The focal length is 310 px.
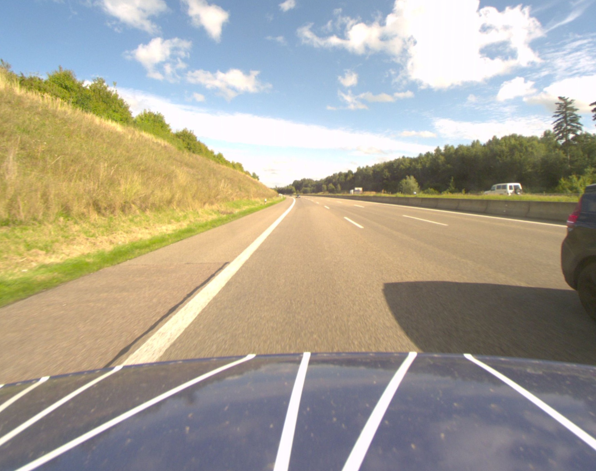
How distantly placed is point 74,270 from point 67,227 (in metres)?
4.99

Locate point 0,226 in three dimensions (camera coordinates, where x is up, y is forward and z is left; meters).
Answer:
(0.31, 8.91, 8.16)

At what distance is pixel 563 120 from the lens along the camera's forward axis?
71509 millimetres

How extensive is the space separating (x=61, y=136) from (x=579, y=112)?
100 metres

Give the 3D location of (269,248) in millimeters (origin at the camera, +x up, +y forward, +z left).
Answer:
(-335, 9782, 868)

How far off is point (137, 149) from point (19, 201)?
21.3 meters

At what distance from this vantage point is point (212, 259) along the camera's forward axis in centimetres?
837

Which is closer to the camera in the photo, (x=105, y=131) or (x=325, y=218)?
(x=325, y=218)

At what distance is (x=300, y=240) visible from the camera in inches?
438

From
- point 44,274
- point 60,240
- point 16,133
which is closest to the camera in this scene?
point 44,274

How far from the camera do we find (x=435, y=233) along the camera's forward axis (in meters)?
11.2

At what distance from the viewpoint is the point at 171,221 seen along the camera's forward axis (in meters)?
17.3

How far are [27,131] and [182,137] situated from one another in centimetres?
4819

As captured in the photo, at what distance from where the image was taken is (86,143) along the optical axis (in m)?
20.9

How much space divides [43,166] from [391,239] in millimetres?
14585

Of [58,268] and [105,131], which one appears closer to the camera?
[58,268]

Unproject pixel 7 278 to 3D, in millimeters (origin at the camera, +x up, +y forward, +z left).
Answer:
(-885, 7273, 6371)

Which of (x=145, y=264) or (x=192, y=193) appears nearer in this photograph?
(x=145, y=264)

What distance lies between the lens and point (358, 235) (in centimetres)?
1162

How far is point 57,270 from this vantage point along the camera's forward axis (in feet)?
24.9

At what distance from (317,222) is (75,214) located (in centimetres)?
1083

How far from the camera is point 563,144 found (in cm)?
7203

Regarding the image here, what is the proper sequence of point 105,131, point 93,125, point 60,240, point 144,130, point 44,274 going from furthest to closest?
point 144,130 > point 105,131 > point 93,125 > point 60,240 > point 44,274
